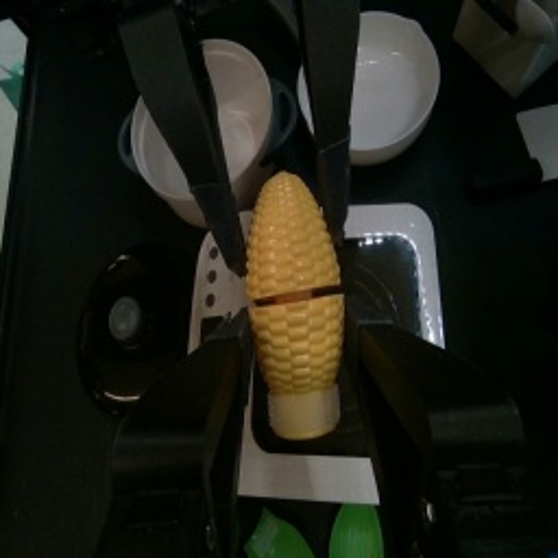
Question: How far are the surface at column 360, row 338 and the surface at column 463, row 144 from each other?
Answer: 26.7 cm or so.

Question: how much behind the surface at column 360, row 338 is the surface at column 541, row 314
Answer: 14.8 cm, approximately.

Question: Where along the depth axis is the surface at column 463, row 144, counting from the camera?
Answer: 31.3 cm, roughly.

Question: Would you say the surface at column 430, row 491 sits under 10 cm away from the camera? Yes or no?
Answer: yes

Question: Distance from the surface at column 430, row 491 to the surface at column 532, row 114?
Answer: I'd say 34.0 cm.

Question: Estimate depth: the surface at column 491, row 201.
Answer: It's about 29.4 cm away.

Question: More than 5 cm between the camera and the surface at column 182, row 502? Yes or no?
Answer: yes

